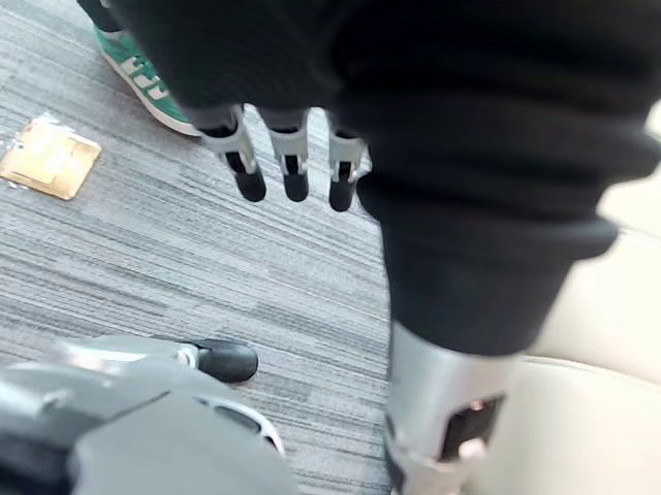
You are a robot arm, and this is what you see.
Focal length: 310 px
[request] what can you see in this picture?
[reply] there are black and silver robot hand parts, a small shiny tan packet, a green and white shoe, and something cream-coloured on the right.
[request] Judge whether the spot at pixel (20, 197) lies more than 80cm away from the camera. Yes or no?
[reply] No.
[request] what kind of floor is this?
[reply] it's a grey floor with a streaky, striped pattern, like carpet.
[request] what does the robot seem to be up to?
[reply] it's hard to say for sure, but it may be about to pick up the little packet off the floor, as its hand is empty and hanging over it.
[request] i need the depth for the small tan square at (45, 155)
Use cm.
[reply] About 48.5cm.
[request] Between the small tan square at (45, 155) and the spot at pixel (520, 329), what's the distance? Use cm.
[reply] About 67.2cm.
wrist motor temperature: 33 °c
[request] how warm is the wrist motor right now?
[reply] 33 °c
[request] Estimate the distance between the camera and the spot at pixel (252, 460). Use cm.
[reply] About 15.8cm.
